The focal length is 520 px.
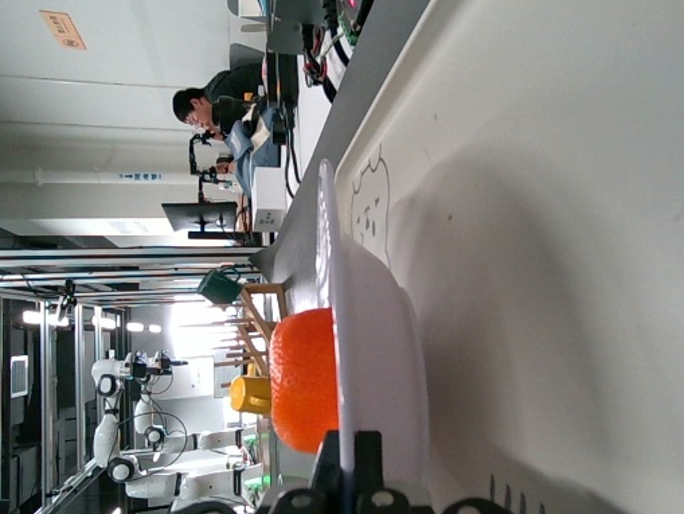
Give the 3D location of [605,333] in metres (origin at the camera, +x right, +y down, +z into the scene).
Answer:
(0.065, 0.019, 0.123)

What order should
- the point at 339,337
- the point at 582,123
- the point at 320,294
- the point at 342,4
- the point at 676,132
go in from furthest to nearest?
the point at 342,4, the point at 320,294, the point at 339,337, the point at 582,123, the point at 676,132

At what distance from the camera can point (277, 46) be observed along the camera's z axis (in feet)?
2.07

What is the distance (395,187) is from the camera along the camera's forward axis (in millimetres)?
294

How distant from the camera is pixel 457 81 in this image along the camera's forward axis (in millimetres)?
210

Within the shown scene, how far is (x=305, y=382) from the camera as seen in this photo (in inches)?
7.68

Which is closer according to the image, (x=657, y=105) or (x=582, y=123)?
(x=657, y=105)

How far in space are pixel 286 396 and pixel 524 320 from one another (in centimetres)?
9.3

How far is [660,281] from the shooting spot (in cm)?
10.7

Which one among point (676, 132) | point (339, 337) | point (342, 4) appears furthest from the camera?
point (342, 4)

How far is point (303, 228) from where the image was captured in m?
0.76

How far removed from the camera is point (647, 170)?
4.39 inches

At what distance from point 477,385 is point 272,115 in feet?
3.44

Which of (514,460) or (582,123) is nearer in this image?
(582,123)

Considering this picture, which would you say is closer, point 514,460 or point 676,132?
point 676,132

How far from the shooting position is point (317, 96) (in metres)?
0.67

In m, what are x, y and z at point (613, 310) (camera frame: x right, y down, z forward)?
(0.066, 0.013, 0.121)

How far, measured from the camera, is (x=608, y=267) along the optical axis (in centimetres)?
12.3

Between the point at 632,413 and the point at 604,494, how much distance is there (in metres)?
0.03

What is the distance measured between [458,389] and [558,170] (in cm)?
10.4

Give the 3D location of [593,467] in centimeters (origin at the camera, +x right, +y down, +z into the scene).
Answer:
(6.5, 5.4, 12.7)

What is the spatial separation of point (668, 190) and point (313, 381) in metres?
0.13
